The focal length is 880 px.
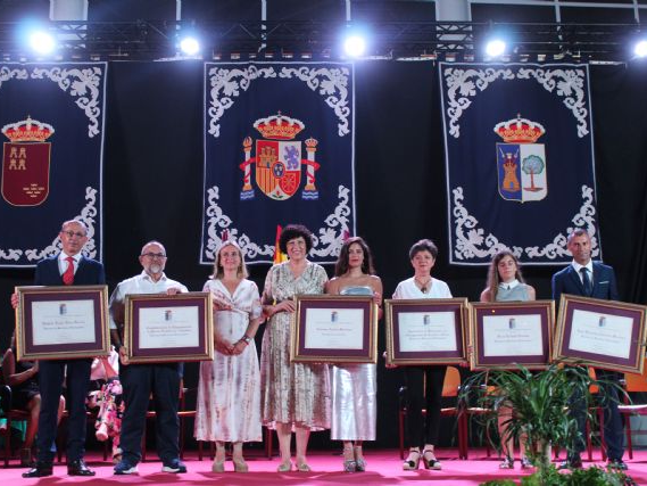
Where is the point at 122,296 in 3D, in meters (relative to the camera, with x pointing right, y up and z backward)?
(-1.36, -0.36, -5.96)

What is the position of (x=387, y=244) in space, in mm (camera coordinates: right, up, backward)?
(663, -12, -9228)

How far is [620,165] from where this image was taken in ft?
31.1

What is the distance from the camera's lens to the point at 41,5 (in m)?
10.1

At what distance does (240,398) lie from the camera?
237 inches

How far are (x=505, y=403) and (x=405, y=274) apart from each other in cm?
475

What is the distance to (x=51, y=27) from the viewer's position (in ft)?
29.0

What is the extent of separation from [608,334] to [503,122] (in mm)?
3821

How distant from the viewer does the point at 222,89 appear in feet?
30.3

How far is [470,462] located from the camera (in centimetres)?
704

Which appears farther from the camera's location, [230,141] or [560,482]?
[230,141]

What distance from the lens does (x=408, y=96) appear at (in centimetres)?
949

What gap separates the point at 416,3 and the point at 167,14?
9.57 ft

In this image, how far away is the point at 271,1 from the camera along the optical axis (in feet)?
33.7

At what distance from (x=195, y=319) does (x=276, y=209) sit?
337cm

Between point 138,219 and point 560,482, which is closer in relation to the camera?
point 560,482

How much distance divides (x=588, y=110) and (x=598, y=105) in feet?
0.76

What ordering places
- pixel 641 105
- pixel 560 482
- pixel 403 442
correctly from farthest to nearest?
1. pixel 641 105
2. pixel 403 442
3. pixel 560 482

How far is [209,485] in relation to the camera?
4985 mm

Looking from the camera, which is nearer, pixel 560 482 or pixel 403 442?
pixel 560 482

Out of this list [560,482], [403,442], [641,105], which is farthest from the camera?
[641,105]

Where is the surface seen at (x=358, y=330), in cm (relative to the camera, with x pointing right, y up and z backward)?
(23, -58, -589)

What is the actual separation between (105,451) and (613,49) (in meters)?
6.53
